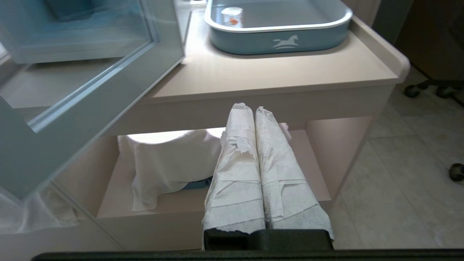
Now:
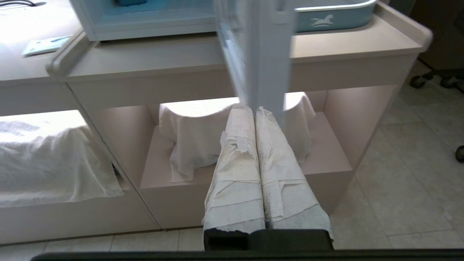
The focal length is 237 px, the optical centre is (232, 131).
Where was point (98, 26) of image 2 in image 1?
[26, 47]
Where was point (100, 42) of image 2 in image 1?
[34, 65]
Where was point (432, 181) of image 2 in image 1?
[423, 201]
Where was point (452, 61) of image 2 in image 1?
[448, 70]
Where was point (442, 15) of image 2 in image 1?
[438, 21]
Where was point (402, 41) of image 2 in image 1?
[379, 69]
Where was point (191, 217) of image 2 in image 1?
[160, 243]
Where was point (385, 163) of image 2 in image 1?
[374, 181]
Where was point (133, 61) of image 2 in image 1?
[60, 90]
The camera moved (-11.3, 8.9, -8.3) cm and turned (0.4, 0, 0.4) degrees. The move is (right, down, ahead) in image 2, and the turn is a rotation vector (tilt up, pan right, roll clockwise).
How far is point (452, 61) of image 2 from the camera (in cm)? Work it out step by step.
Match in image 1: (448, 70)
Lens distortion: small
Without the rotation = (448, 70) rotated by (-0.4, 0, -0.4) degrees = (447, 70)
Shift in y = 70 − 61 = 9 px, too small to triangulate
Estimated depth ≈ 180.0 cm
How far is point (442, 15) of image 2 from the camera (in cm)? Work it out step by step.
Match in image 1: (438, 21)
Lens distortion: small
Without the rotation = (438, 21) rotated by (-0.4, 0, -0.4) degrees = (437, 22)
Shift in y = 22 − 15 = 7 px, too small to triangulate
Estimated depth ≈ 180.2 cm
